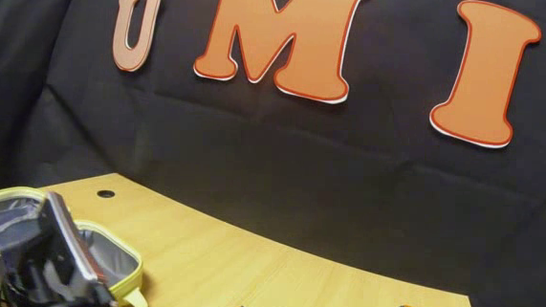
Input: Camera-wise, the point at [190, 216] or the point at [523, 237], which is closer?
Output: the point at [523, 237]
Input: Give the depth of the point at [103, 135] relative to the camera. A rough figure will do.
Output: around 88 centimeters
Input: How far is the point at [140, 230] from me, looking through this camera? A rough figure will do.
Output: around 61 centimeters
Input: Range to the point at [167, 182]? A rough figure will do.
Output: around 79 centimeters
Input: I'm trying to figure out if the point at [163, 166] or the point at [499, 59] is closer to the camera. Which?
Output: the point at [499, 59]
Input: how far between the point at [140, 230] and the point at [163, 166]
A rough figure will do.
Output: around 23 centimeters
